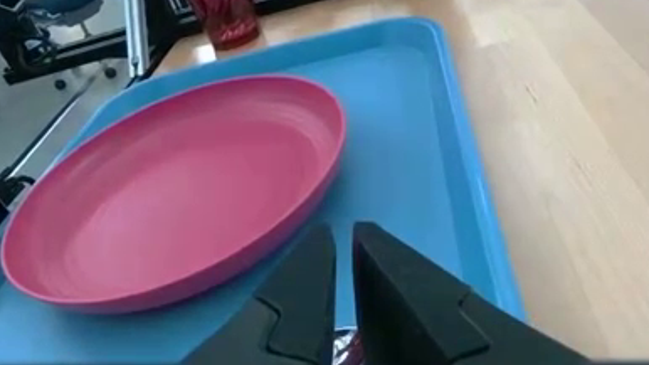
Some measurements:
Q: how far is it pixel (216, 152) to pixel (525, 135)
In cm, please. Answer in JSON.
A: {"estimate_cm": 23.5}
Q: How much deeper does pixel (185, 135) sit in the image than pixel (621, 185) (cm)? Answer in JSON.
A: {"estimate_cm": 16.2}
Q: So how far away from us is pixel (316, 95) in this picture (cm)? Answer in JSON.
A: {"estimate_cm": 41.6}
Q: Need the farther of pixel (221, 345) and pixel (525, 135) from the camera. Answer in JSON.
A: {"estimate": "pixel (525, 135)"}
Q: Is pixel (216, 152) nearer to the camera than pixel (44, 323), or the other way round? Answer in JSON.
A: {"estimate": "pixel (44, 323)"}
